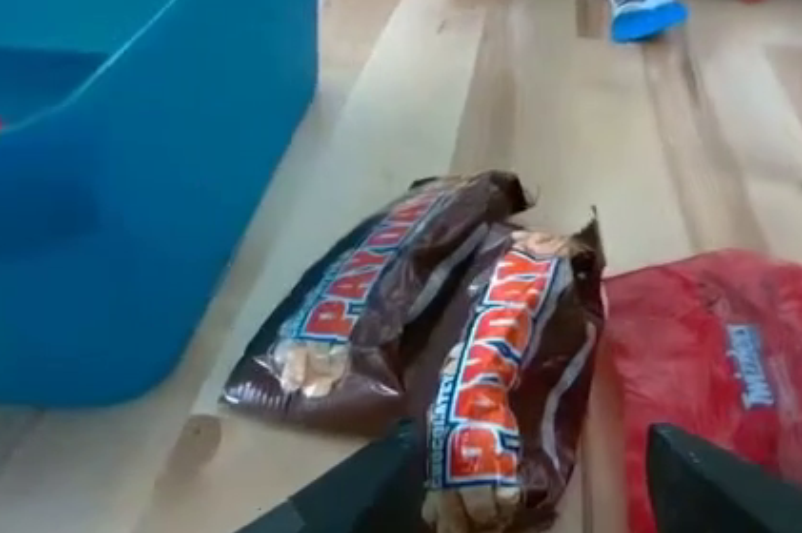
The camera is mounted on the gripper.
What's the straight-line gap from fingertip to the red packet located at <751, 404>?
Approximately 52 mm
